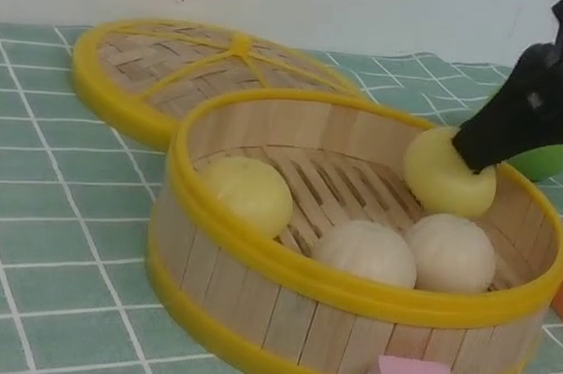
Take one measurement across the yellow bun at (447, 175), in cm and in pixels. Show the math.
True size ≈ 6.0 cm
Opposite edges: (412, 141), (484, 212)
Apparent size = √((484 - 412)² + (212 - 141)²) = 101 px
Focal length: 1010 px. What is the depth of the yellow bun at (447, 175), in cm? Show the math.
Distance = focal length · true size / apparent size = 1010 · 6.0 / 101 = 60.0 cm
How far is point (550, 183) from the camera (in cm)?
79.2
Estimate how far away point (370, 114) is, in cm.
63.5
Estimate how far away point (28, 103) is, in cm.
64.4
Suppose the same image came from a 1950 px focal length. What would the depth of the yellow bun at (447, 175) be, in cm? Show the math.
Distance = focal length · true size / apparent size = 1950 · 6.0 / 101 = 115.8 cm
